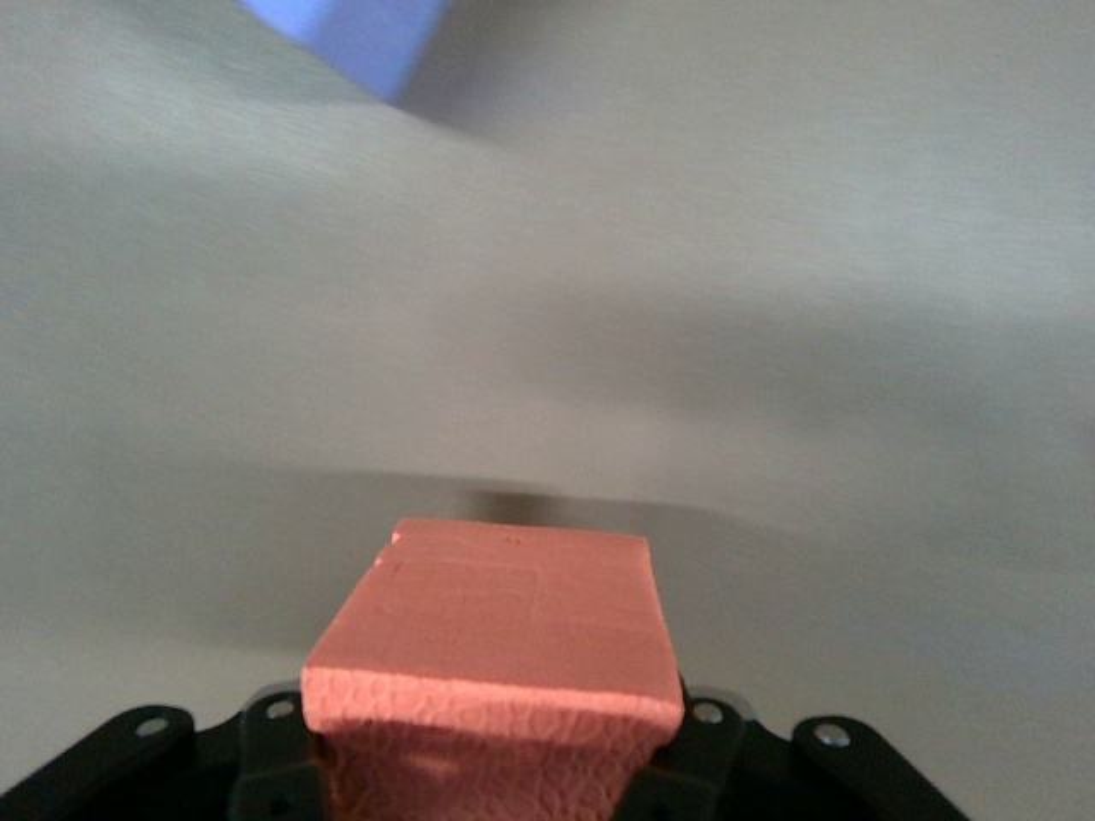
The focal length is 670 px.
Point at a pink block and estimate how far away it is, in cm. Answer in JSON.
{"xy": [491, 676], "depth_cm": 10.4}
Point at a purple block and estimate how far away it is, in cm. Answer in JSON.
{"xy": [373, 41], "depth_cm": 14.1}
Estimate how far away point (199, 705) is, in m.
0.218
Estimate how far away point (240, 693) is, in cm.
21.6
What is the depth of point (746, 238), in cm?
17.8
